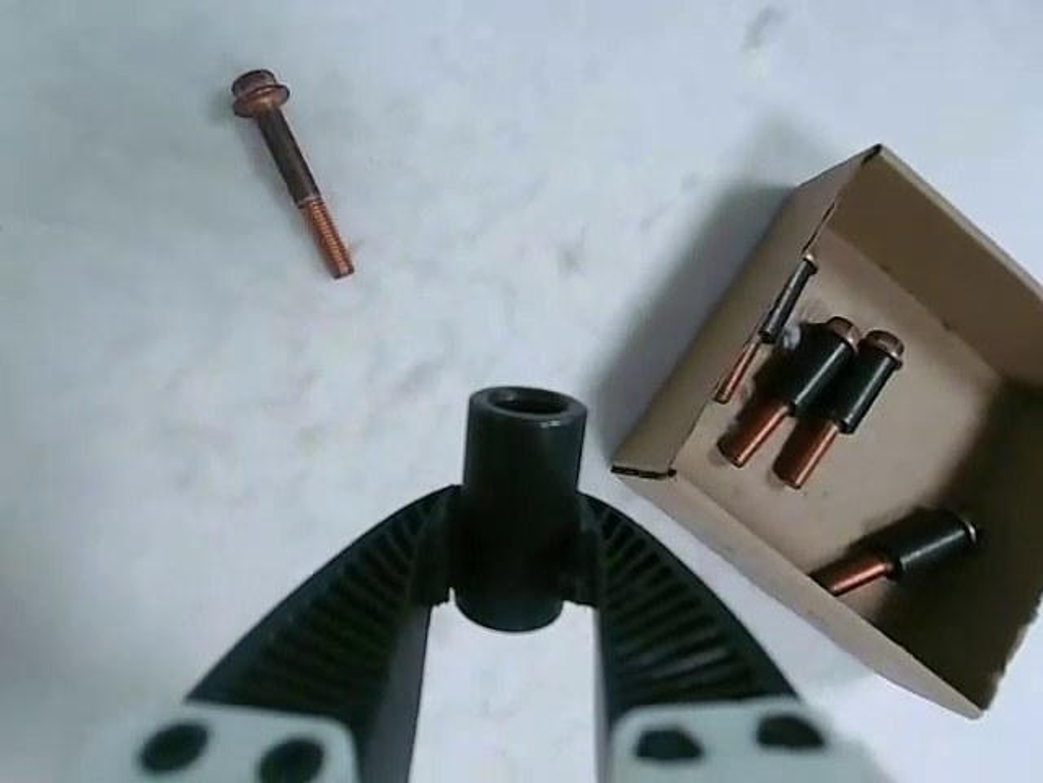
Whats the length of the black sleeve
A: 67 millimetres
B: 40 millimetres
B
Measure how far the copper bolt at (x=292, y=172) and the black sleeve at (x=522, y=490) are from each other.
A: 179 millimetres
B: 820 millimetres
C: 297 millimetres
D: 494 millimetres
A
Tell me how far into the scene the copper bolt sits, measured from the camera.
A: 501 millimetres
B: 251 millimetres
B
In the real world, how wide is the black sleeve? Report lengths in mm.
23 millimetres
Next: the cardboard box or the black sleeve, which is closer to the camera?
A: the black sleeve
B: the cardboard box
A
